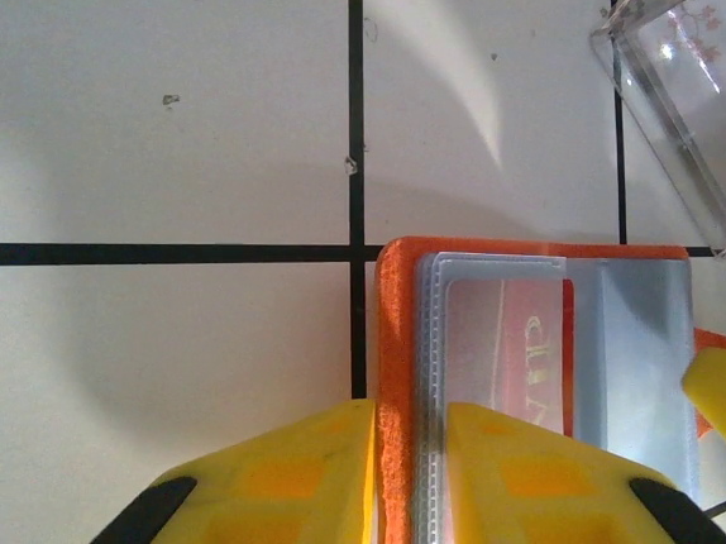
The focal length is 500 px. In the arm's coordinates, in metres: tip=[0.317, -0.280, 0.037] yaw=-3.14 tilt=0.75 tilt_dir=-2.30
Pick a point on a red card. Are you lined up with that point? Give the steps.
Red card: at (529, 354)
Where the gripper would land, going straight down: (409, 425)
Gap right in the picture ~ 0.039 m
Gap up in the picture ~ 0.009 m
Picture right, in the arm's axes = (cos(yaw), sin(yaw)) = (cos(-3.14), sin(-3.14)) = (-1.000, -0.002)
Picture up, in the arm's axes = (-sin(yaw), cos(yaw)) = (0.002, -1.000)
Move = gap right * picture right + gap up * picture up = 0.039 * (-1.000, -0.002) + 0.009 * (0.002, -1.000) = (-0.039, -0.009) m
New position = tip + move = (0.317, -0.280) + (-0.039, -0.009) = (0.278, -0.289) m
Length of the move = sqrt((-0.039)**2 + (-0.009)**2) = 0.040 m
Lined up (within 0.02 m)? 0.040 >= 0.02, so no
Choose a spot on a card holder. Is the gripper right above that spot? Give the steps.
Card holder: at (506, 342)
Where the gripper would land, going straight down: (409, 425)
Gap right in the picture ~ 0.029 m
Gap up in the picture ~ 0.013 m
Picture right, in the arm's axes = (cos(yaw), sin(yaw)) = (cos(-3.14), sin(-3.14)) = (-1.000, -0.002)
Picture up, in the arm's axes = (-sin(yaw), cos(yaw)) = (0.002, -1.000)
Move = gap right * picture right + gap up * picture up = 0.029 * (-1.000, -0.002) + 0.013 * (0.002, -1.000) = (-0.029, -0.013) m
New position = tip + move = (0.317, -0.280) + (-0.029, -0.013) = (0.288, -0.293) m
Length of the move = sqrt((-0.029)**2 + (-0.013)**2) = 0.032 m
Lined up (within 0.02 m)? 0.032 >= 0.02, so no
